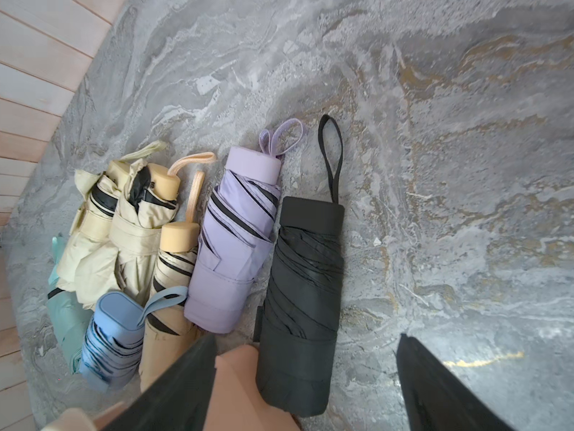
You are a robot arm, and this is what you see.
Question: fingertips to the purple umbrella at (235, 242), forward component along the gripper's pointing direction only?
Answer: 122 millimeters

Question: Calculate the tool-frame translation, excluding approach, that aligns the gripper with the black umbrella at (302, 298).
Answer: left: 7 millimeters, down: 51 millimeters

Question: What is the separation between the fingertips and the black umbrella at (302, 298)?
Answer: 92 millimeters

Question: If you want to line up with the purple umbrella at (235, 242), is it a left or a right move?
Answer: left

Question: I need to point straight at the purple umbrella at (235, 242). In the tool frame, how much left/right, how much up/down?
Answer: left: 68 millimeters, down: 33 millimeters

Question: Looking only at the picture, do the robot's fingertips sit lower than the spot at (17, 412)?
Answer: no

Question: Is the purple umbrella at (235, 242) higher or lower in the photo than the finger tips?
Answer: higher

